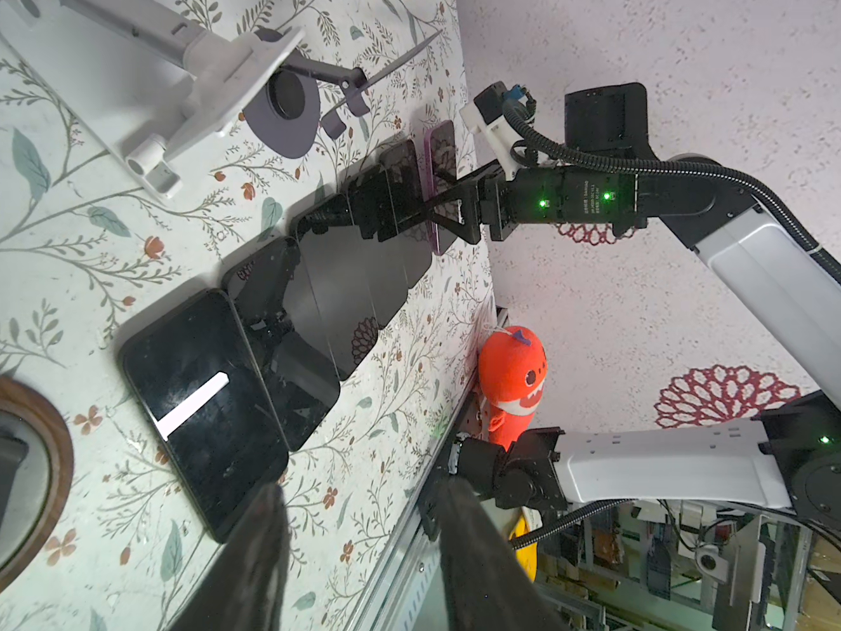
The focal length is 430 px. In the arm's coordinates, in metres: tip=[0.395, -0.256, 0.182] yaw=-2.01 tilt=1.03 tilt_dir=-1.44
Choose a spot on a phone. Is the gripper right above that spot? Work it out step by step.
Phone: at (187, 362)
Spot straight below the gripper: (46, 384)
Gap right in the image ≈ 0.067 m
Gap up in the image ≈ -0.001 m
Image right, in the arm's axes = (cos(yaw), sin(yaw)) = (cos(-2.01), sin(-2.01)) = (-0.425, -0.905)
Image up, in the arm's axes = (-sin(yaw), cos(yaw)) = (0.905, -0.425)
Move = gap right × image right + gap up × image up = 0.067 × (-0.425, -0.905) + (-0.001) × (0.905, -0.425) = (-0.029, -0.060) m
New position = tip + move = (0.395, -0.256) + (-0.029, -0.060) = (0.366, -0.316) m
Length of the move = √((-0.029)² + (-0.060)²) = 0.067 m
Lined up (within 0.02 m)? 0.067 ≥ 0.02, so no
